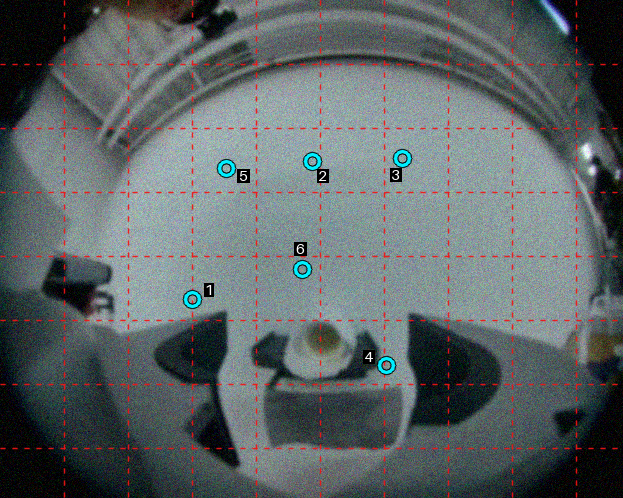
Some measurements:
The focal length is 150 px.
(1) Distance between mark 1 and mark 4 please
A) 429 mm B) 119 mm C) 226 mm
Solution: A
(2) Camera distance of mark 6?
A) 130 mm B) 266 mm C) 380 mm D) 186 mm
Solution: B
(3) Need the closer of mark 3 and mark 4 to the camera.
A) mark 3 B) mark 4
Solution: B
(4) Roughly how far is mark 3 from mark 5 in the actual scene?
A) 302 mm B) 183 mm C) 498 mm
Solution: C
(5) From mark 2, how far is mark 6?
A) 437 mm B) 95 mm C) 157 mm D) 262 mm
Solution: D
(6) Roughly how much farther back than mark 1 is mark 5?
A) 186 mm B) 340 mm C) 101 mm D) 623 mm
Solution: C
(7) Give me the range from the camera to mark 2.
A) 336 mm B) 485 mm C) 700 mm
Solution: A
